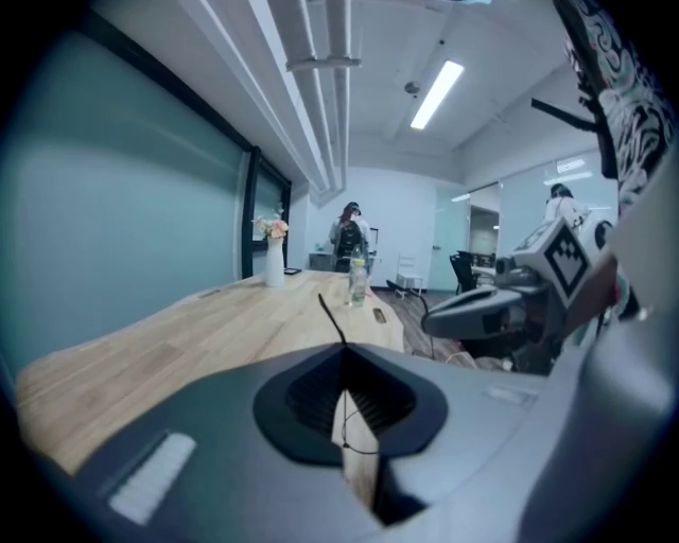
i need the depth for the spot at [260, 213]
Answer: 1.133 meters
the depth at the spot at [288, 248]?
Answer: 1.543 meters
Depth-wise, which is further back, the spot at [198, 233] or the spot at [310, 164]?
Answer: The spot at [310, 164]
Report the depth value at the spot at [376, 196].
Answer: 2.176 meters
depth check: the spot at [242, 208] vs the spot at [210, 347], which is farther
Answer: The spot at [242, 208]
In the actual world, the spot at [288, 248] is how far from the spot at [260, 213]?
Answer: 0.478 meters
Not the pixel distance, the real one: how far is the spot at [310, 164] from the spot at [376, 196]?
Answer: 1.178 meters
